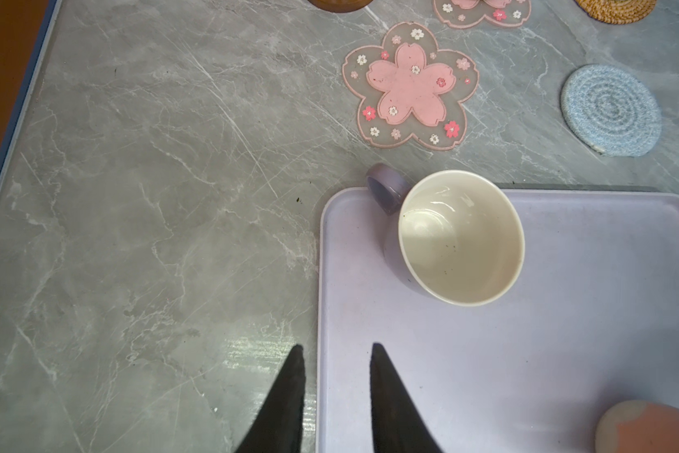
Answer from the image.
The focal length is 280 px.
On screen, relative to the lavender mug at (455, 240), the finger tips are lower.
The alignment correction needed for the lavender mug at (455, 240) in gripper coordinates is 4.6 inches to the right and 2.4 inches down.
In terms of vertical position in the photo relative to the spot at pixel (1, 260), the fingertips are further down.
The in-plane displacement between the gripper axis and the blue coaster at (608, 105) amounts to 12.0 inches to the right and 1.6 inches up.
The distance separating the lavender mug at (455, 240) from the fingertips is 8.1 inches.
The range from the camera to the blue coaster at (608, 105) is 12.0 inches.
